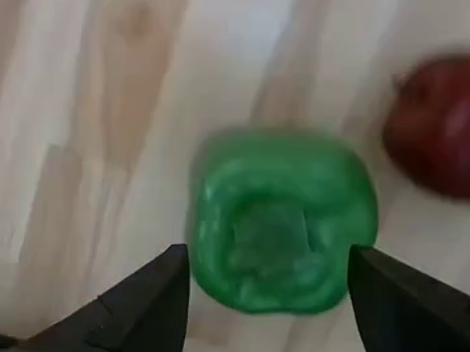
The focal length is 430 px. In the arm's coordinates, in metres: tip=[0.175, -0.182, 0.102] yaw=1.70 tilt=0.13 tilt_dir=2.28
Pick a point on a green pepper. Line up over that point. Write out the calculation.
Green pepper: at (282, 221)
Where the gripper would land: (249, 212)
Error right in the image ≈ 0.012 m
Error up in the image ≈ -0.003 m
Image right, in the arm's axes = (cos(yaw), sin(yaw)) = (cos(1.70), sin(1.70)) = (-0.129, 0.992)
Image up, in the arm's axes = (-sin(yaw), cos(yaw)) = (-0.992, -0.129)
Move = error right × image right + error up × image up = 0.012 × (-0.129, 0.992) + (-0.003) × (-0.992, -0.129) = (0.001, 0.012) m
New position = tip + move = (0.175, -0.182) + (0.001, 0.012) = (0.176, -0.170) m
Length of the move = √(0.001² + 0.012²) = 0.012 m
Lined up to begin with (within 0.02 m)? 0.012 < 0.02, so yes
